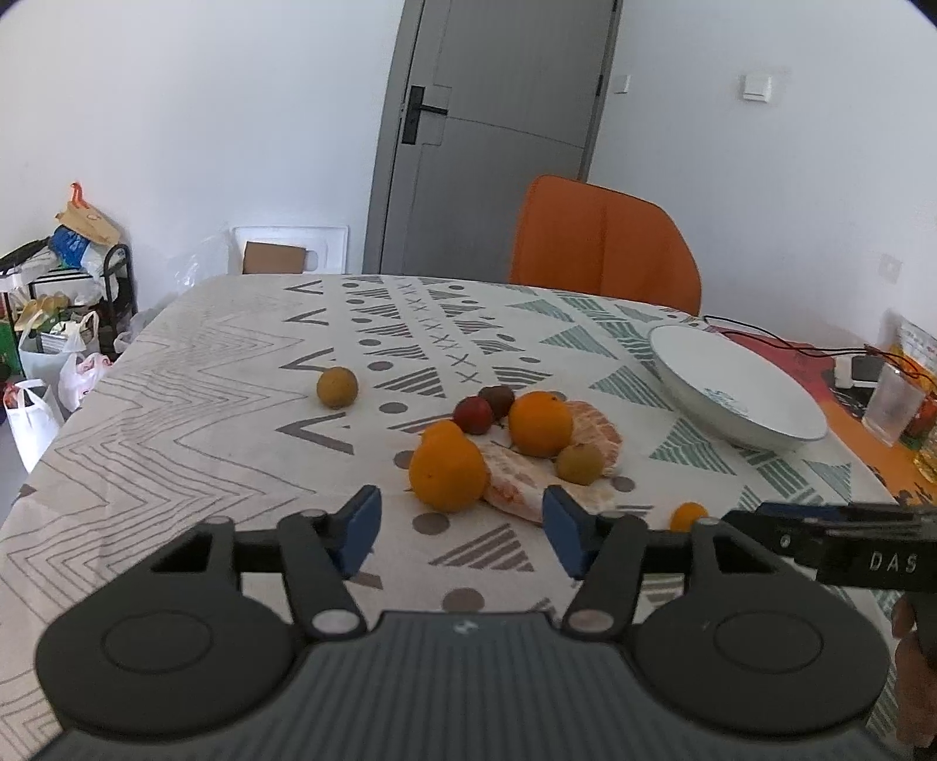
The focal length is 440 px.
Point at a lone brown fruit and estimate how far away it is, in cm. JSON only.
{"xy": [337, 387], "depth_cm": 26.3}
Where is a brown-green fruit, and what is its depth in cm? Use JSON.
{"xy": [578, 463], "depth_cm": 23.9}
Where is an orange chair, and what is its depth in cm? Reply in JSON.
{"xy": [604, 240], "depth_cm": 84.7}
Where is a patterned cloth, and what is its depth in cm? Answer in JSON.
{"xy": [205, 410], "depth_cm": 23.9}
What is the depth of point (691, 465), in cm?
28.0
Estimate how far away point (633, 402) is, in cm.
34.0
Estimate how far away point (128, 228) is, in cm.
124.0
